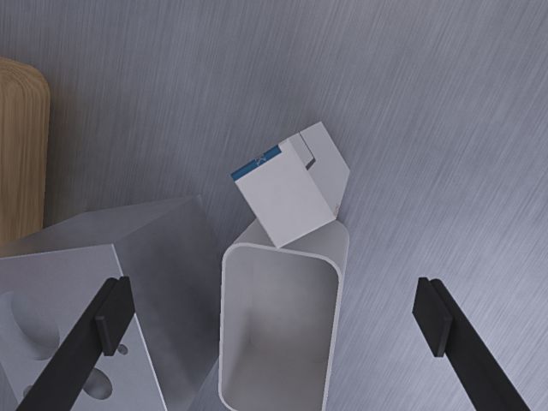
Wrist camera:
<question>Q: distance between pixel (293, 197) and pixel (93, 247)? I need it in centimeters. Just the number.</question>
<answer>8.5</answer>
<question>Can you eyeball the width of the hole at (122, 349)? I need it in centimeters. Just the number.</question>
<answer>0.5</answer>
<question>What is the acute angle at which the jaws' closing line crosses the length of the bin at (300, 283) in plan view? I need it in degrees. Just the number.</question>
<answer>86</answer>
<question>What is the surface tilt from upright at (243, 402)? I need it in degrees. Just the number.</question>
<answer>0</answer>
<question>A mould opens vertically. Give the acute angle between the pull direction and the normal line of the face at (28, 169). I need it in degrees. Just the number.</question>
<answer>90</answer>
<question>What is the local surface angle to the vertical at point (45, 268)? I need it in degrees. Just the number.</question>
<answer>90</answer>
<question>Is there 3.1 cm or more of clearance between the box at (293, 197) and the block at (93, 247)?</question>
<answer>Yes</answer>
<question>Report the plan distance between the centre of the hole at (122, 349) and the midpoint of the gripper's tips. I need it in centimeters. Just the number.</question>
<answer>9.1</answer>
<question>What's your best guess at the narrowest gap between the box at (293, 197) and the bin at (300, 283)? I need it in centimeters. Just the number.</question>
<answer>1.4</answer>
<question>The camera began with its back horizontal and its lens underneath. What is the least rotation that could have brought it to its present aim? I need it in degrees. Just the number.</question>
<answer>21</answer>
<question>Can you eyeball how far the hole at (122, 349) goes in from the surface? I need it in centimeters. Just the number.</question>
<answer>0.3</answer>
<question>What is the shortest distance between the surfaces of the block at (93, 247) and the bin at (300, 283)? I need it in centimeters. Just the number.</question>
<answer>0.9</answer>
